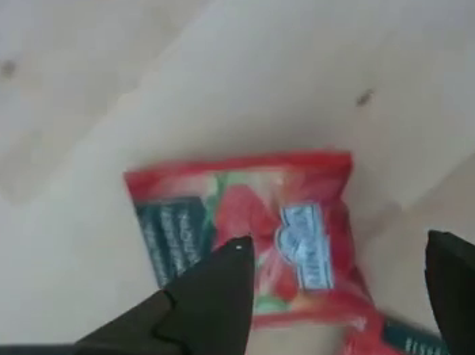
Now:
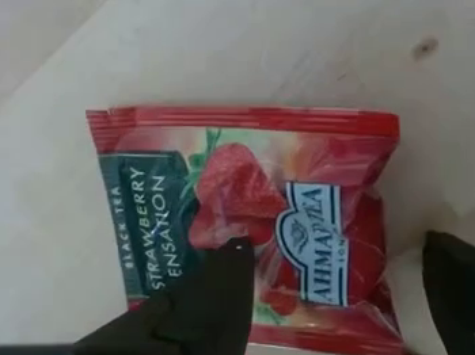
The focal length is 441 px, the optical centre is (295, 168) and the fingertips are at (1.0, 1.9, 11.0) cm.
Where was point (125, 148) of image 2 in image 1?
[155, 197]
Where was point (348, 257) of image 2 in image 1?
[329, 253]
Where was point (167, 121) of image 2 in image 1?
[185, 173]
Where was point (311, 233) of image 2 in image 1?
[301, 240]
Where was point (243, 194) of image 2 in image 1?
[248, 220]
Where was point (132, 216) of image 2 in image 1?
[164, 248]
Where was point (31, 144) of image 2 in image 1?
[77, 202]
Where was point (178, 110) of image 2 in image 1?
[192, 165]
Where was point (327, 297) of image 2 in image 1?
[318, 284]
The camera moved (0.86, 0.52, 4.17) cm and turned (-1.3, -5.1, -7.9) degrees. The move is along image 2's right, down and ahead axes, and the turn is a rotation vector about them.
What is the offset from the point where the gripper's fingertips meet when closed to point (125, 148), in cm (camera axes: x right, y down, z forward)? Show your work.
Match in image 1: (155, 197)
Lens distortion: small
Without the rotation = (155, 197) rotated by (1.3, 5.1, 7.9) degrees = (195, 170)
Parallax in x = 195 - 125 = 70 px
Pixels from centre = 195 - 295 = -100 px
Depth = (focal length * move right - pixels from centre * move ahead) / parallax = (441 * 0.86 - (-100) * 4.17) / 70 = (379.26 - (-417)) / 70 = 796.26 / 70 = 11.4 cm
Right of the camera = (x - centre x) * depth / focal length = (125 - 295) * 11.4 / 441 = -4.4 cm
Down from the camera = (y - centre y) * depth / focal length = (148 - 168) * 11.4 / 441 = -0.5 cm
Offset = (right, down, depth) - fingertips = (-4.4, -0.5, 11.4) - (1.0, 1.9, 11.0) = (-5.4, -2.4, 0.4) cm
Between the fingers? no
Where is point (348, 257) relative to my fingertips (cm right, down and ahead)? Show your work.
Match in image 1: (329, 253)
Lens distortion: small
Without the rotation = (329, 253) rotated by (1.3, 5.1, 7.9) degrees = (357, 250)
Parallax in x = 357 - 348 = 9 px, too small to triangulate
Depth: about 10.0 cm
Right of the camera = (x - centre x) * depth / focal length = (348 - 295) * 10.0 / 441 = 1.2 cm
Down from the camera = (y - centre y) * depth / focal length = (257 - 168) * 10.0 / 441 = 2.0 cm
Offset = (right, down, depth) - fingertips = (1.2, 2.0, 10.0) - (1.0, 1.9, 11.0) = (0.2, 0.1, -1.0) cm
Between the fingers? yes
